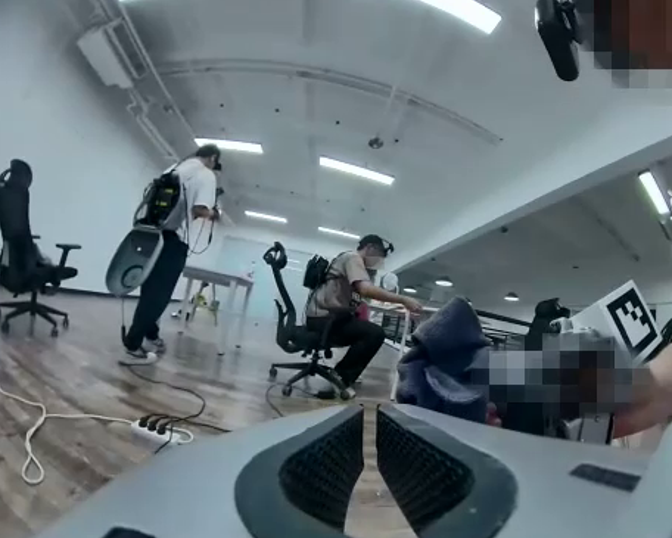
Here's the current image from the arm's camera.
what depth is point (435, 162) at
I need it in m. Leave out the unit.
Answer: 3.20
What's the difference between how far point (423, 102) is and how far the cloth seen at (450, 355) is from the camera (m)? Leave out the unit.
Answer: 2.19
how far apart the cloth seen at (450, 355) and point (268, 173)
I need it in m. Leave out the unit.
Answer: 5.33
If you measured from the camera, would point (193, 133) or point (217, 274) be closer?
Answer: point (217, 274)
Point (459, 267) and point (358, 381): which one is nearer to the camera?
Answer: point (358, 381)
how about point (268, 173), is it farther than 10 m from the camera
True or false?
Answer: false
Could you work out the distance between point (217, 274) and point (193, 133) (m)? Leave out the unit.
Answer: 3.69
